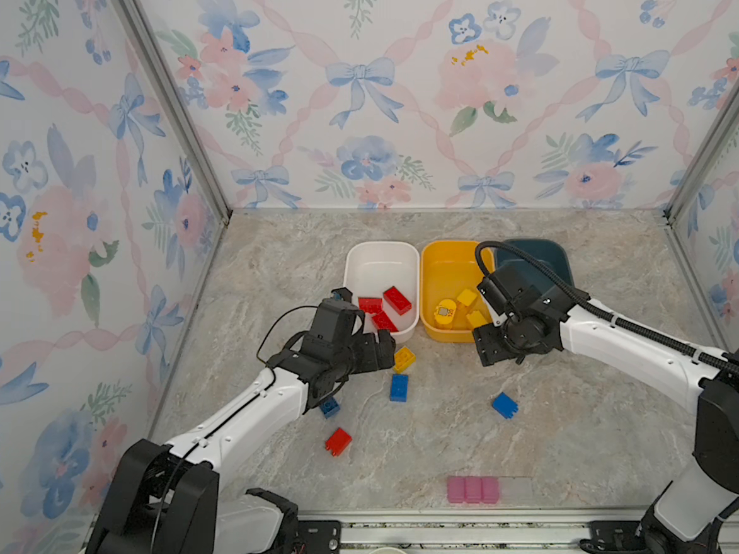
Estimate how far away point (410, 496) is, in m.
0.804
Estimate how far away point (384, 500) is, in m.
0.803
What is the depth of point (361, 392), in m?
0.924
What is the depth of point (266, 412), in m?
0.535
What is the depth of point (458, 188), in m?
1.220
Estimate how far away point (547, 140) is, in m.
1.108
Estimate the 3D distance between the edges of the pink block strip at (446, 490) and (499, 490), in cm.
9.1
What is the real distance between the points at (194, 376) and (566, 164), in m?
0.965
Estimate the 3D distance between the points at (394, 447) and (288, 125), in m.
0.729
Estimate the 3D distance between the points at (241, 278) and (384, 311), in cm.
35.3
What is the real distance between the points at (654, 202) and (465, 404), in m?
0.771
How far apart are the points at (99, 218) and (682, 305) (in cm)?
116.4
